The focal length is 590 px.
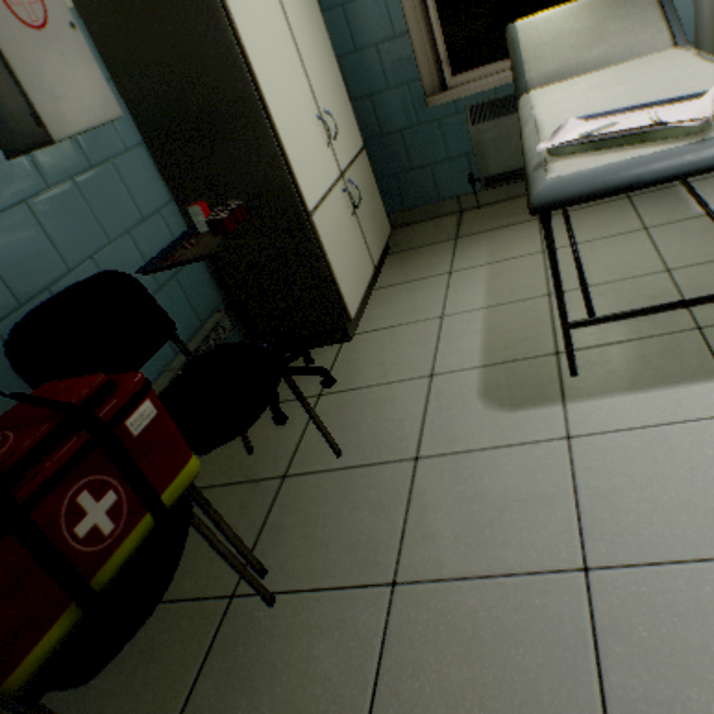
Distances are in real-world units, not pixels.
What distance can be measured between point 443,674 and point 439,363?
52.9 inches

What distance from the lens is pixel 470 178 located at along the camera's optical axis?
3830mm

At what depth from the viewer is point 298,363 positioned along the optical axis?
289cm

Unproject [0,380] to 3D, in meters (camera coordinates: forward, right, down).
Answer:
(1.78, -1.01, 0.07)

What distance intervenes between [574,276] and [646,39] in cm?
119

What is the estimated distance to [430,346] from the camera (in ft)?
8.49

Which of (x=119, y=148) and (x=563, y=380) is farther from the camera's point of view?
(x=119, y=148)

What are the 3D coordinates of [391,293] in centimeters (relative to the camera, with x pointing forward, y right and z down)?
(324, 20, -34)

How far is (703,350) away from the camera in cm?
192

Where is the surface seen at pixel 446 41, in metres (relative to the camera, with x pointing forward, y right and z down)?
(3.63, 0.56, -1.90)

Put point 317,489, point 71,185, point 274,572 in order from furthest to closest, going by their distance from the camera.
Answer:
point 71,185, point 317,489, point 274,572

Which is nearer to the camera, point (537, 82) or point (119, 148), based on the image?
point (119, 148)

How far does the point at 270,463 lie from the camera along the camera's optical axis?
7.38 feet

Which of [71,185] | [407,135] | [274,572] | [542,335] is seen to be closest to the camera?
[274,572]

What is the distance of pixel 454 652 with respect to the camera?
1333 mm

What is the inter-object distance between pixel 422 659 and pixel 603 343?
53.4 inches

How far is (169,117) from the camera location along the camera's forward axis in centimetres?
249

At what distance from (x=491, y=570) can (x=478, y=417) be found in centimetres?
66

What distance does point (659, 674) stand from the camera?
1.13 metres

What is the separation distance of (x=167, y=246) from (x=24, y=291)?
585 millimetres

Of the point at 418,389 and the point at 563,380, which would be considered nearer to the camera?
the point at 563,380

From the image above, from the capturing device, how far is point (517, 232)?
3.38 meters

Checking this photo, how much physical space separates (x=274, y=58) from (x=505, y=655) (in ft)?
7.80
